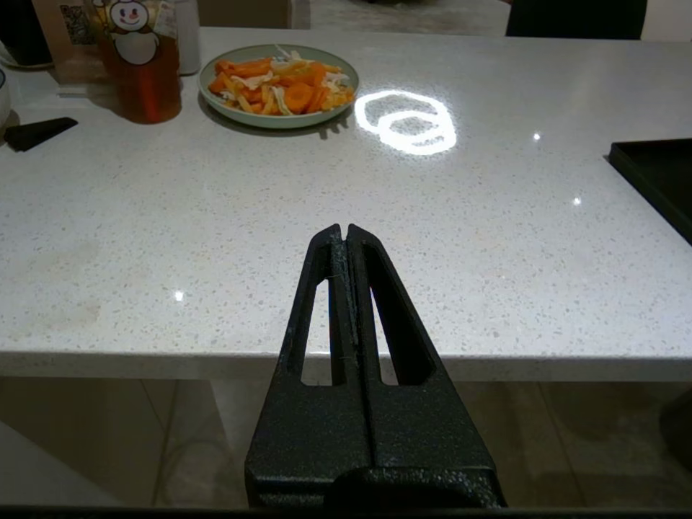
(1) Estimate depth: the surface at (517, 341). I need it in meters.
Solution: 0.375
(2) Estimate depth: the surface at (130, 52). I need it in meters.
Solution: 0.469
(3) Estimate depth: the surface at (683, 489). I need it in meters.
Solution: 1.201
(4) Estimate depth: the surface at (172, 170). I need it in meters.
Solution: 0.485
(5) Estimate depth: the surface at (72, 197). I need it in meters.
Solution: 0.442
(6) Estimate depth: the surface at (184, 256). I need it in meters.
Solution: 0.403
